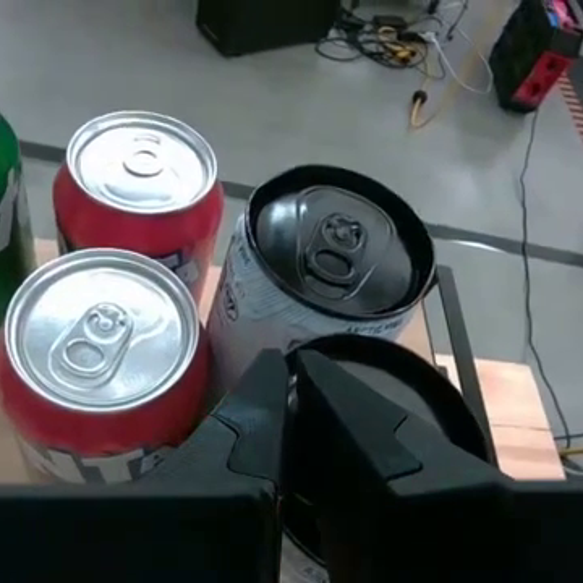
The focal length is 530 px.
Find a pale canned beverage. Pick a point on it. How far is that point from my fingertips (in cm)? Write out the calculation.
Where the fingertips would meet: at (304, 375), depth: about 10.9 cm
Pale canned beverage: at (329, 264), depth: about 13.8 cm
Forward = object depth - fingertip depth = 13.8 - 10.9 = 2.9 cm
Right of the fingertips: about 0.9 cm
Down from the fingertips: about -2.4 cm
Distance = sqrt(forward^2 + right^2 + down^2) = sqrt(2.9^2 + 0.9^2 + (-2.4)^2) = 3.9 cm
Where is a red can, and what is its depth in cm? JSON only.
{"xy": [102, 345], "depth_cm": 14.8}
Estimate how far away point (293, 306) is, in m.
0.131
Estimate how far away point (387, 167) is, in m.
2.027
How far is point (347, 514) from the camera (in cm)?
7.2
